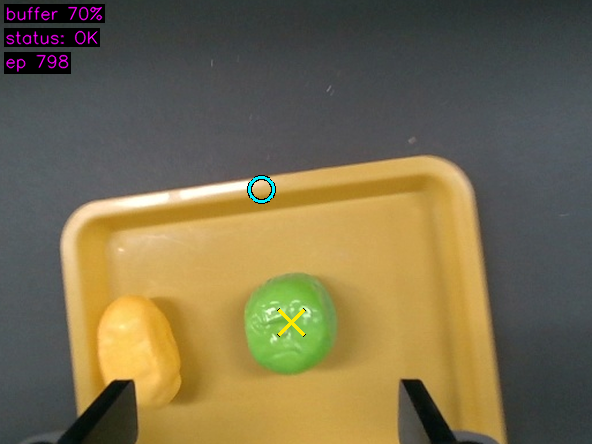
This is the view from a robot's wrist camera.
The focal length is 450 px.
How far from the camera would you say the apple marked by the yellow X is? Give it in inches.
approximately 12.0 in
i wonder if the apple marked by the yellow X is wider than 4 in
no
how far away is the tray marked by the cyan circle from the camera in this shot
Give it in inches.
approximately 14.0 in
